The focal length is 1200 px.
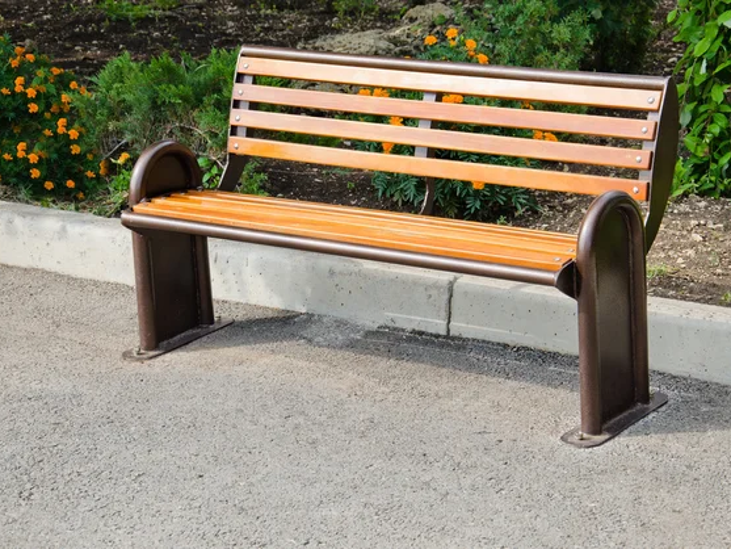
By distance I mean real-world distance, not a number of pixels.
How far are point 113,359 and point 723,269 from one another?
7.83ft

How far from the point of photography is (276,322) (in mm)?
4773

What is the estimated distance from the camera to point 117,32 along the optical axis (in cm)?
833

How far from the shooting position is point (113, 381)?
13.9 feet

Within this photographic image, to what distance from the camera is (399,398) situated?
13.3ft

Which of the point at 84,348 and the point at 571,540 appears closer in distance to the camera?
the point at 571,540

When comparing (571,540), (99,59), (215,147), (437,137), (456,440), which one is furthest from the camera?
(99,59)

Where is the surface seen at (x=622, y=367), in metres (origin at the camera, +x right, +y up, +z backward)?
(0.82, -0.29, -3.83)

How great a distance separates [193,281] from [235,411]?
33.1 inches

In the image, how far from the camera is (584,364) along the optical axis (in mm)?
3638

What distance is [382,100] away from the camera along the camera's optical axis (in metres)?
4.48

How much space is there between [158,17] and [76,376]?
491 centimetres

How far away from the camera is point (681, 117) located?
535 centimetres

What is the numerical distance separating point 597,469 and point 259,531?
102cm

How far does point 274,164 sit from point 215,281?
4.00 ft

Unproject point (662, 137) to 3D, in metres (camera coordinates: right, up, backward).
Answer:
(0.95, 0.44, -3.84)

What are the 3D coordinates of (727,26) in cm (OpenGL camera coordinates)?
(152, 104, -506)

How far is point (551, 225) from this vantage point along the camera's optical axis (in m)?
5.31

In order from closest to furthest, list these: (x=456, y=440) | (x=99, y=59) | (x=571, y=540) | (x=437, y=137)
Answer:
1. (x=571, y=540)
2. (x=456, y=440)
3. (x=437, y=137)
4. (x=99, y=59)

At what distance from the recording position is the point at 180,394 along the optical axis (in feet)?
13.4

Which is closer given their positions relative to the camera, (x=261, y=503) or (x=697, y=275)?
(x=261, y=503)

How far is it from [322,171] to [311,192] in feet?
0.90

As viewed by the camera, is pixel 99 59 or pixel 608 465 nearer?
pixel 608 465
